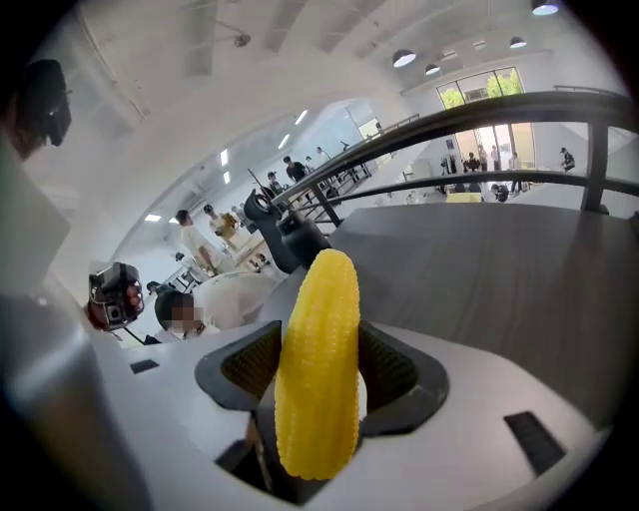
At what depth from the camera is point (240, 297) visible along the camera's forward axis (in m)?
0.695

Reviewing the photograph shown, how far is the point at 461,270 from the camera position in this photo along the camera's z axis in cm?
21.8

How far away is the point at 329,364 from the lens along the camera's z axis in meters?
0.071

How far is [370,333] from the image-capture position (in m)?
0.074

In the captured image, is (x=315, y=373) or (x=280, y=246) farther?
(x=280, y=246)

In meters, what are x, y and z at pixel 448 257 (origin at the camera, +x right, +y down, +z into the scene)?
(0.259, 0.008, 0.253)

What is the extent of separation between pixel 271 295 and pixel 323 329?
0.543m

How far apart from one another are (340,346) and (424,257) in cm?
30.8

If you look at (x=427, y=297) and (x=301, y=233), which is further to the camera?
(x=301, y=233)

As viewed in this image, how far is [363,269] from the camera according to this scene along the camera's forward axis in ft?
1.268

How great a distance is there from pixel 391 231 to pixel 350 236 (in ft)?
0.529

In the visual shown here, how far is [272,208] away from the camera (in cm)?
81.9

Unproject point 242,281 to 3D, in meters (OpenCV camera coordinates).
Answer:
(-0.412, 0.147, 0.739)

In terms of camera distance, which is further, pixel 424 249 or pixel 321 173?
pixel 321 173

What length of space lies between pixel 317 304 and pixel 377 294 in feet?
0.835

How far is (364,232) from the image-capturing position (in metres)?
0.518

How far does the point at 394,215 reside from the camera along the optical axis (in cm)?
48.1
